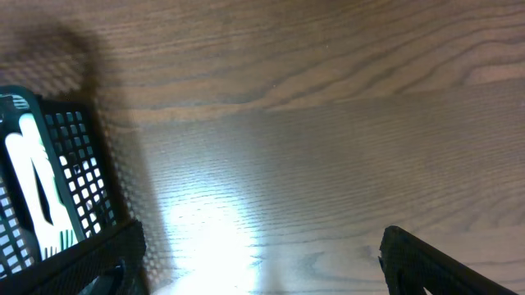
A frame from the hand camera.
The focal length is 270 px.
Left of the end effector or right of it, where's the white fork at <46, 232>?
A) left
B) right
A
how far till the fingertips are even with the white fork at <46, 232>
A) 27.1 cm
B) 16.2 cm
B
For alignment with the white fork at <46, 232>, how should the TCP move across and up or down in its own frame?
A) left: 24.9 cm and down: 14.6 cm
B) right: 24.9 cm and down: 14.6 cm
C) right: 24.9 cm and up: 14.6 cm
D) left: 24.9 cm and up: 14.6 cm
A
